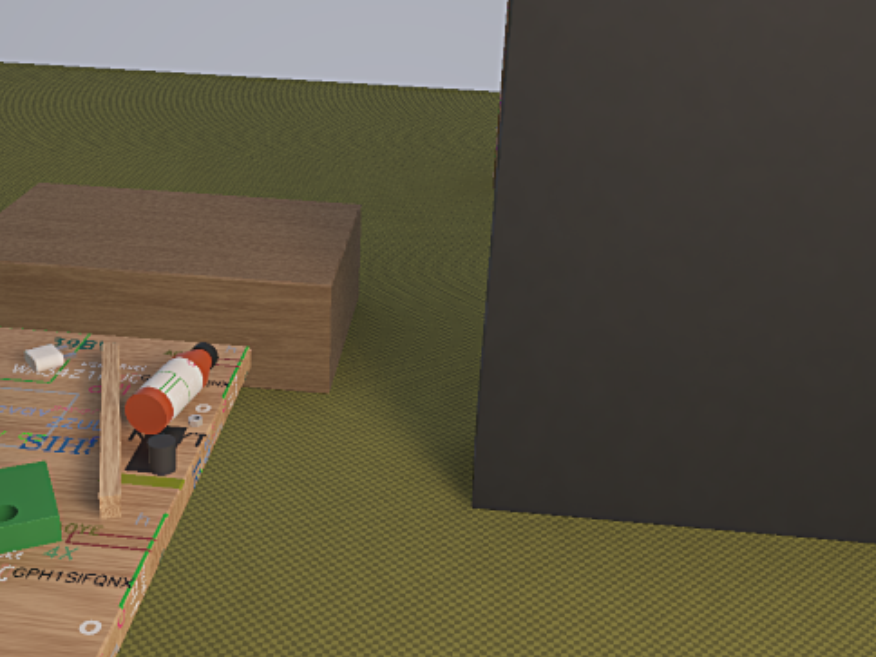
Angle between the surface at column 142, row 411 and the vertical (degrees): 0 degrees
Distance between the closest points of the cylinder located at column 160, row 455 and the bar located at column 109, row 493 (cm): 2.5 cm
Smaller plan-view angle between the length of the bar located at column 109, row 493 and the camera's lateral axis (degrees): 74 degrees
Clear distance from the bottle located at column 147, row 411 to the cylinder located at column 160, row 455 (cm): 4.0 cm
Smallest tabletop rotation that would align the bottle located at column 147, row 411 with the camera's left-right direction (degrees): 76 degrees
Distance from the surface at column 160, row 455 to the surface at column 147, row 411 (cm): 7.5 cm
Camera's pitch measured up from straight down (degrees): 64 degrees
